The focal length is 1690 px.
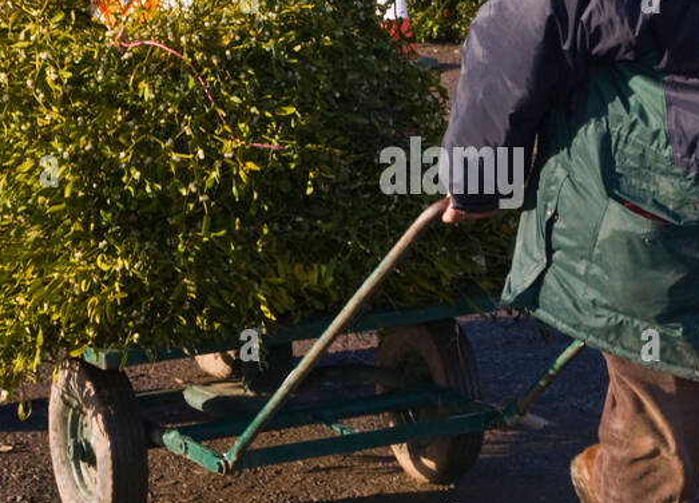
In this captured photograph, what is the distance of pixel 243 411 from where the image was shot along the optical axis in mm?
5029

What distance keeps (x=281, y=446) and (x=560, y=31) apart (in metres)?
1.52

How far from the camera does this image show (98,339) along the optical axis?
15.0 ft

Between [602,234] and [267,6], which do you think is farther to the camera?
[267,6]

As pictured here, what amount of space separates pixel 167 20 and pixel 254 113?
40cm

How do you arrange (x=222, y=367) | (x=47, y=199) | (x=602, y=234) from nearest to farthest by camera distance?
(x=602, y=234) < (x=47, y=199) < (x=222, y=367)

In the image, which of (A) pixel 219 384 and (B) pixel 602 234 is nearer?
(B) pixel 602 234

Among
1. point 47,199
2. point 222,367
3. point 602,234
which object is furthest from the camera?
point 222,367

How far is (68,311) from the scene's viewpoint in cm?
451

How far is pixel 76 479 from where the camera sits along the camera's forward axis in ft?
16.4

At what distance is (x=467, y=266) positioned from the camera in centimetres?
483

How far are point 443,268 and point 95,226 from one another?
3.14 ft

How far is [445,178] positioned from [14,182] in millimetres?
1309

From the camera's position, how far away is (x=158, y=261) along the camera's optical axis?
450 centimetres

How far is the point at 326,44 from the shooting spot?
478 centimetres

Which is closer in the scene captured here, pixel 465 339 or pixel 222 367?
pixel 465 339

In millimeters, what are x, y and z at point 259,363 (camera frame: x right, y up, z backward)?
(-261, -327, -5005)

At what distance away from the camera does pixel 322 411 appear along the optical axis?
4858 mm

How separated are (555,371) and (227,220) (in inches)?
37.9

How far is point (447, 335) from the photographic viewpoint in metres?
5.10

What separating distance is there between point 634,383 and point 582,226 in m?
0.38

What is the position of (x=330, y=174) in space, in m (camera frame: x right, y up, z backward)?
(-0.05, 0.21, -4.66)

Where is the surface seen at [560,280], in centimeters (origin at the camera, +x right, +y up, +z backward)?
(49, -7, -390)
